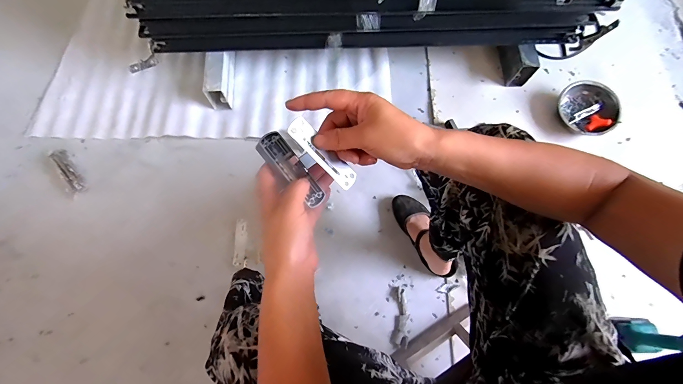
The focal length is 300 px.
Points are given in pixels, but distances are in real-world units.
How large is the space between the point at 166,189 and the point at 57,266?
31.8cm

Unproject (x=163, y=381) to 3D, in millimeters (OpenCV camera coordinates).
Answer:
(-446, 473, 756)

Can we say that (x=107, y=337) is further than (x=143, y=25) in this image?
No

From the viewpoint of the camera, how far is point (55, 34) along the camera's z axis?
47.57 inches

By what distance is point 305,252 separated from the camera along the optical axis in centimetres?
29.5

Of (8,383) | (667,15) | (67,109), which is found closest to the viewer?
(8,383)

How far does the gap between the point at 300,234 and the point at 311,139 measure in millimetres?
106

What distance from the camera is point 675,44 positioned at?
1090 mm

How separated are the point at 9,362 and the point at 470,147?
1.139 metres

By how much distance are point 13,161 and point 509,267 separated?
4.452 ft

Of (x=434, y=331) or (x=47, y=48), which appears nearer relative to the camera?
(x=434, y=331)

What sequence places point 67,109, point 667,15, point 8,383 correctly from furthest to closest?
point 667,15 > point 67,109 > point 8,383

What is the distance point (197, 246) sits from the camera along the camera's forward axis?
0.861 metres

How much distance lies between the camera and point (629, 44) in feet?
3.549

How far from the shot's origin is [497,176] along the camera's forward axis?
0.320 m

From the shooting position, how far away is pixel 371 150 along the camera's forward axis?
0.309m

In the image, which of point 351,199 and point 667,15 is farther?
point 667,15

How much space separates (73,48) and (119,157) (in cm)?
36.1

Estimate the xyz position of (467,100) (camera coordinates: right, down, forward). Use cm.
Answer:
(42.6, -30.8, 102.2)

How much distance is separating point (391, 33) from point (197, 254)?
864mm

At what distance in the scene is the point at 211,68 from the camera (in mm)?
912

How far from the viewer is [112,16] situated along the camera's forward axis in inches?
37.73

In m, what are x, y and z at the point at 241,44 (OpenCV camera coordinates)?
(-0.308, -0.451, 0.929)
